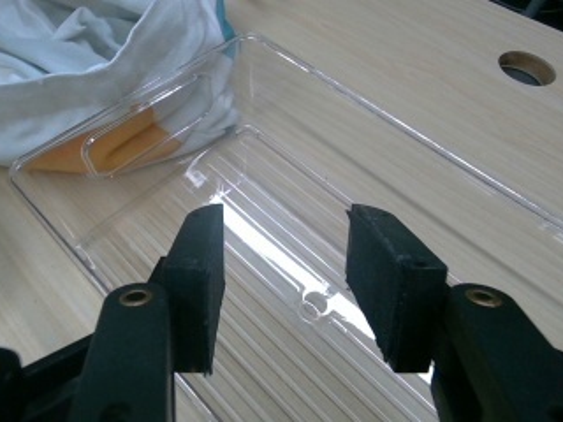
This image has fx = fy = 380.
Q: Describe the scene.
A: A clear plastic tray with a ridged bottom sits on a light wood-grain table, with two black gripper fingers over it. A pale blue and white cloth item with an orange part lies at the upper left. There is a round hole in the table at the upper right.
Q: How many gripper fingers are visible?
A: There are two gripper fingers.
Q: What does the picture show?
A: It shows a black gripper above an empty clear plastic container on a table, beside some pale fabric.
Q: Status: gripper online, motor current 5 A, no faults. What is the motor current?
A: 5 A
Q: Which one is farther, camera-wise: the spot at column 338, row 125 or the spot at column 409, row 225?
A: the spot at column 338, row 125
